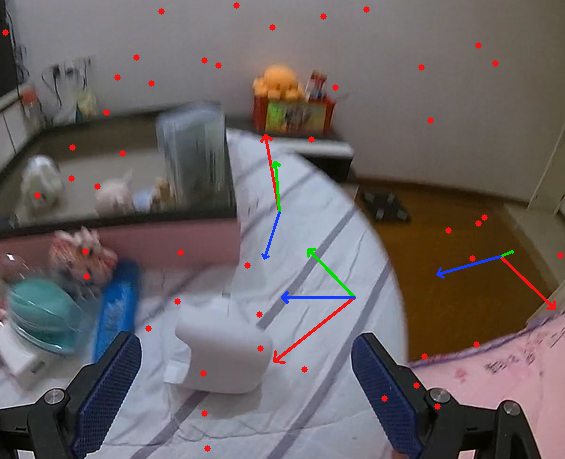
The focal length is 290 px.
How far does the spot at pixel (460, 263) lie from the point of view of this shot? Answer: 137 centimeters.
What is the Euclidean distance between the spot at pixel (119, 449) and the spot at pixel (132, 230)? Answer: 15 centimeters.
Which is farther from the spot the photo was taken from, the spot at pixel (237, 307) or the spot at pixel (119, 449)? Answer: The spot at pixel (237, 307).
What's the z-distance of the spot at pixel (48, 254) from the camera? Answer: 17 centimeters.
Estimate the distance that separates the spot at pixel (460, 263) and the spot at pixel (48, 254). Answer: 166 centimeters.
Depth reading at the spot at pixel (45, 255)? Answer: 17 centimeters.
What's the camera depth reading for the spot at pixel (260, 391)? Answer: 16 centimeters.
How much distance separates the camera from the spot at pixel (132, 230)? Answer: 19 centimeters.
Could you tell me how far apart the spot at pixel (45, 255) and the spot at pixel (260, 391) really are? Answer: 19 centimeters.
